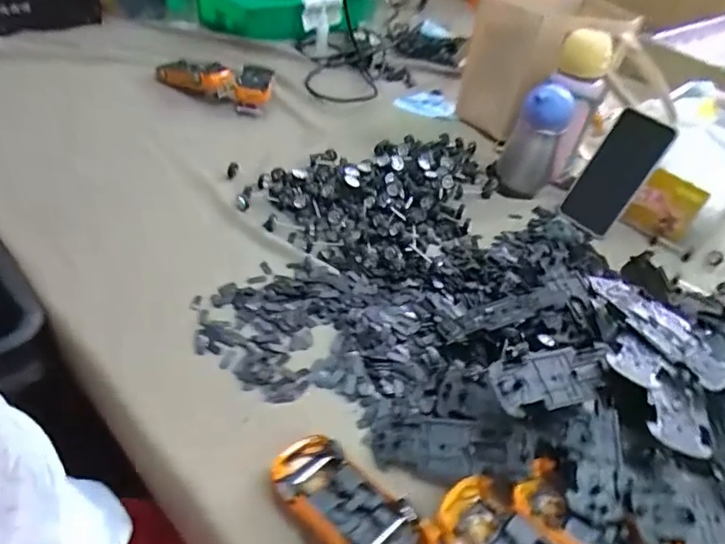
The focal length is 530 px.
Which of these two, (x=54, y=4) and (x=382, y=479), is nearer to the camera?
(x=382, y=479)

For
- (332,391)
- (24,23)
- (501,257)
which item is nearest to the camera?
(332,391)

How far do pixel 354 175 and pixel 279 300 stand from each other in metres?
0.193

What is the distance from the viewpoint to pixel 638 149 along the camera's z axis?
0.675 metres

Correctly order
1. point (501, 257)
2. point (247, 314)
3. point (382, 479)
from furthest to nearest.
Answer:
1. point (501, 257)
2. point (247, 314)
3. point (382, 479)

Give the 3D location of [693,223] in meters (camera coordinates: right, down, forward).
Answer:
(0.432, -0.064, 0.693)

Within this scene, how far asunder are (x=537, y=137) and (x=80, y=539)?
0.635 meters

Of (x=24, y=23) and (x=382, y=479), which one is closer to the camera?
(x=382, y=479)

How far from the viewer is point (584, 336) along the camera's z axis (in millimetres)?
501

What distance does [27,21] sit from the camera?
2.685 ft

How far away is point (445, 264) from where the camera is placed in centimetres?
59.6

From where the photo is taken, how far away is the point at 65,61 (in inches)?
30.11

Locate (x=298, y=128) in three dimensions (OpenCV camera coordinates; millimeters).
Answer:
(-91, -205, 762)

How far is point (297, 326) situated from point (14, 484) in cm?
29.5

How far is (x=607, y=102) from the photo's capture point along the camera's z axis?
0.876 metres

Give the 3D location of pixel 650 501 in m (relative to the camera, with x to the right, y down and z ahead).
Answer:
(0.217, 0.173, 0.399)

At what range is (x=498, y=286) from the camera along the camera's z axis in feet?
1.917

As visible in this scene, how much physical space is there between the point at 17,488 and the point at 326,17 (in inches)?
35.25

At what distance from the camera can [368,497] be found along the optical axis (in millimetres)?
375

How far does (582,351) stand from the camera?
0.458m

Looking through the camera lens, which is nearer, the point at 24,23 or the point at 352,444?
the point at 352,444

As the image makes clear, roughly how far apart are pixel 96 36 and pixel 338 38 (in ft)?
1.352

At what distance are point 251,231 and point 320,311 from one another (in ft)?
0.457
